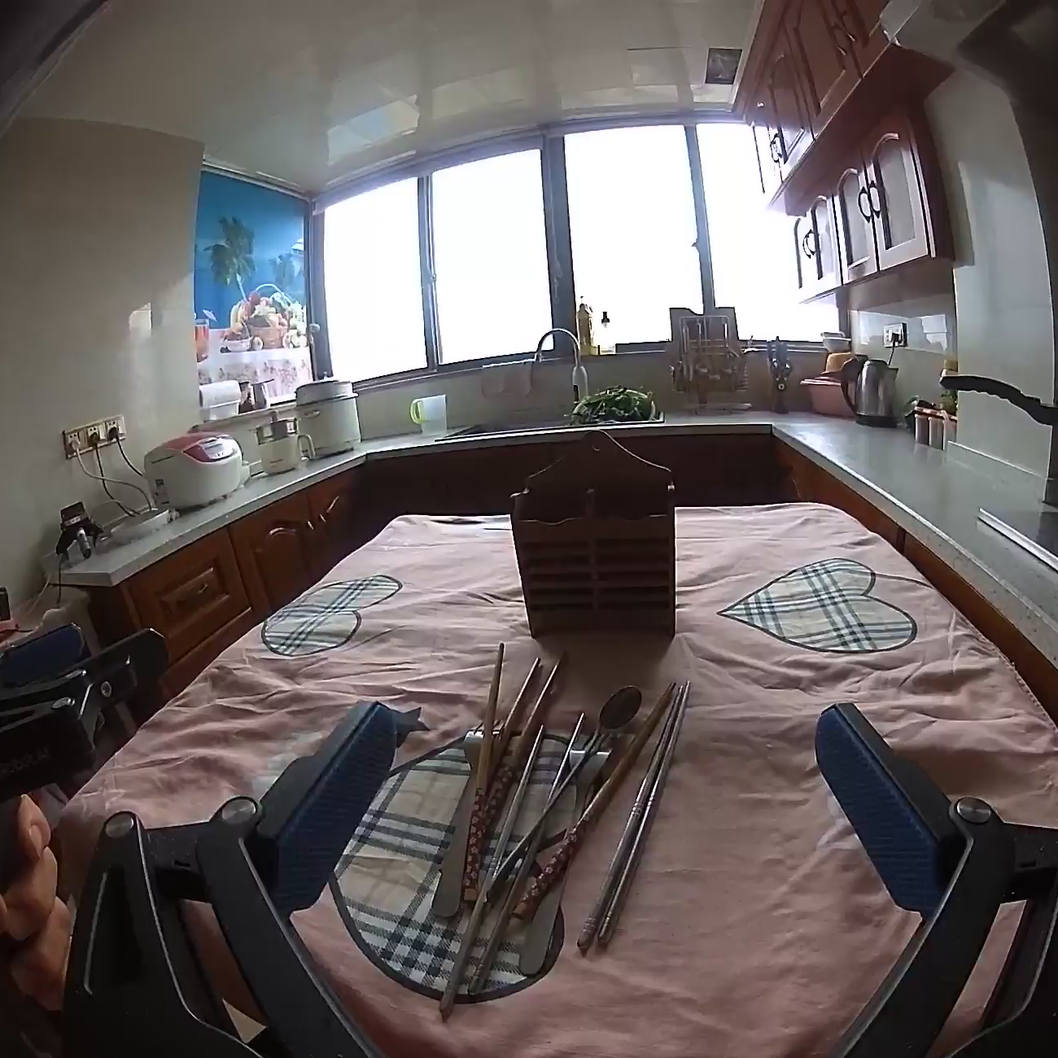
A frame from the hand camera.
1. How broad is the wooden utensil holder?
14.6 cm
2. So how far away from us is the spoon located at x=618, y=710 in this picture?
36.6 cm
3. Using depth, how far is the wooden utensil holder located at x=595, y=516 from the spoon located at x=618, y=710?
17.1 cm
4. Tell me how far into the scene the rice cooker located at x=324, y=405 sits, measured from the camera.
167.5 cm
